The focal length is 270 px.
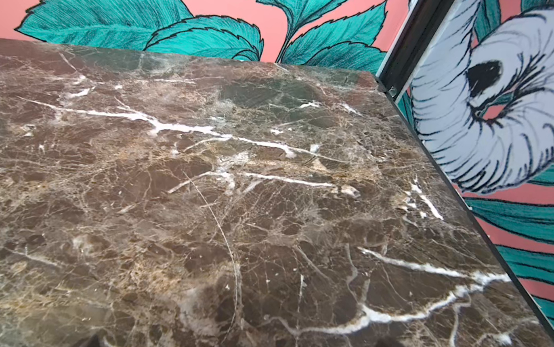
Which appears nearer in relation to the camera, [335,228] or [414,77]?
[335,228]

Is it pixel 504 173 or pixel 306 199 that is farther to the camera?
pixel 504 173

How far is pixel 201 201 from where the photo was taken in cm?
20.8

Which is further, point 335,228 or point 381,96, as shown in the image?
point 381,96

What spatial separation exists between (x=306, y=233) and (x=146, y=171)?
139 millimetres

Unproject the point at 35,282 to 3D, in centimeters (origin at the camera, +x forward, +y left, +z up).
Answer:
(13.9, 14.6, -6.1)

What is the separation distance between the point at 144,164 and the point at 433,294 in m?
0.238

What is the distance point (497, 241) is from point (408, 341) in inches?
8.67

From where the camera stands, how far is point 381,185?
27.1 cm

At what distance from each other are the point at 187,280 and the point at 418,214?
0.201m

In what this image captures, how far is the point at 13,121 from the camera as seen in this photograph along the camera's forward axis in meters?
0.214

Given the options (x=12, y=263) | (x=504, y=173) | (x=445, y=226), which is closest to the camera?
(x=12, y=263)

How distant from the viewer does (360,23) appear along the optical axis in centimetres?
41.7

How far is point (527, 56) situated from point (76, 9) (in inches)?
20.03

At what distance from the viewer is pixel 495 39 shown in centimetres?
35.8

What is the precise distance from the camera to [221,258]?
0.181 meters

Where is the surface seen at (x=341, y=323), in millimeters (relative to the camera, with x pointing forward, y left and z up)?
(174, -39, -88)

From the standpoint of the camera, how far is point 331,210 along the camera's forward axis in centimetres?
23.5

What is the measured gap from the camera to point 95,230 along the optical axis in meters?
0.170

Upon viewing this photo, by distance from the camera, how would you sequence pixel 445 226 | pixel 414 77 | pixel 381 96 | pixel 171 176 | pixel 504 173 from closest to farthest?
pixel 171 176, pixel 445 226, pixel 504 173, pixel 381 96, pixel 414 77

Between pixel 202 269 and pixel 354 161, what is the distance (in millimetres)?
182

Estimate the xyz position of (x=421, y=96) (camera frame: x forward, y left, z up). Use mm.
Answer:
(435, -201, 100)

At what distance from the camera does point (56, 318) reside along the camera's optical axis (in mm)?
131
